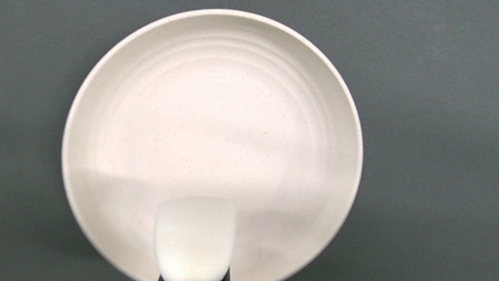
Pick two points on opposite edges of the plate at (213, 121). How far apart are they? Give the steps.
Physical span ≈ 19.6 cm
Edge pixels: (63, 143), (362, 153)
Span in the image = √((362 − 63)² + (153 − 143)²) = 299 px
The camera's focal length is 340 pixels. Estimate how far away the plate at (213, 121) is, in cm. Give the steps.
Distance = focal length × physical span / span in the image = 340 × 19.6 / 299 = 22.3 cm
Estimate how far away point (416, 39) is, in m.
0.239
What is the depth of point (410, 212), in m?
0.279
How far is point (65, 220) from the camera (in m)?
0.255
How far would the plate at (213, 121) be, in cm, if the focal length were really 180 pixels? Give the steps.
Distance = focal length × physical span / span in the image = 180 × 19.6 / 299 = 11.8 cm
